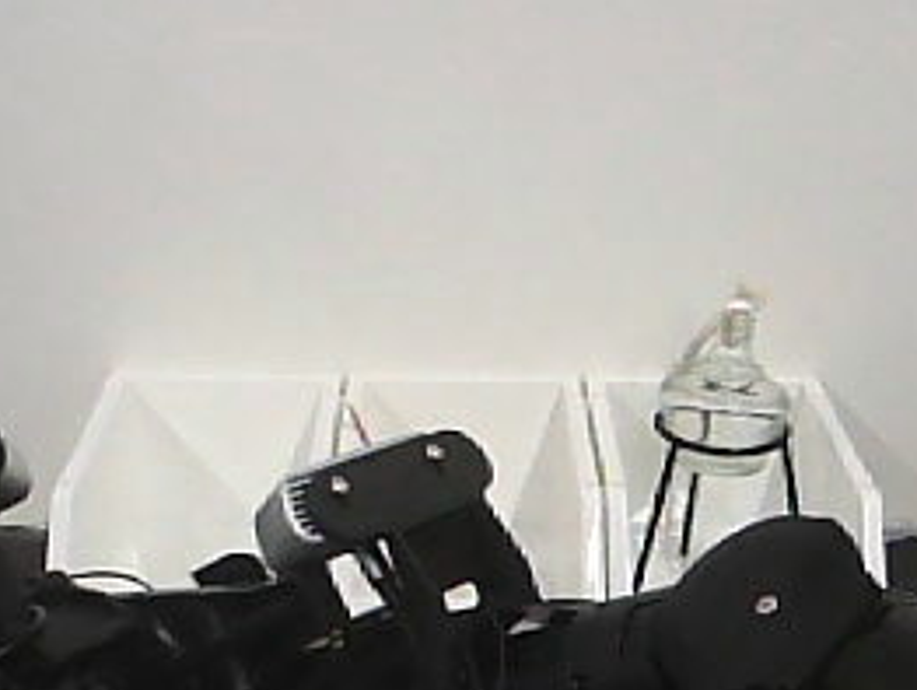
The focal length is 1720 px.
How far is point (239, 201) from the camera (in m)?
1.091
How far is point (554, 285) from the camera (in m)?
1.109
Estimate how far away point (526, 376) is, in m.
1.135
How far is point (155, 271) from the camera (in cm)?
110.7
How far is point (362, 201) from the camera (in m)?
1.092
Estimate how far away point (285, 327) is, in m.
1.128
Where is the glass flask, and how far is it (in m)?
(726, 411), 1.027 m
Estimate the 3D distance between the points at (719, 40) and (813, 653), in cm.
72.9
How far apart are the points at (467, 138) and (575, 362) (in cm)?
16.3
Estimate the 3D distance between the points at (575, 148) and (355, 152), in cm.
13.8
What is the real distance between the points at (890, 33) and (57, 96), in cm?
51.1
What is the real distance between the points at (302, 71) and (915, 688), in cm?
76.7
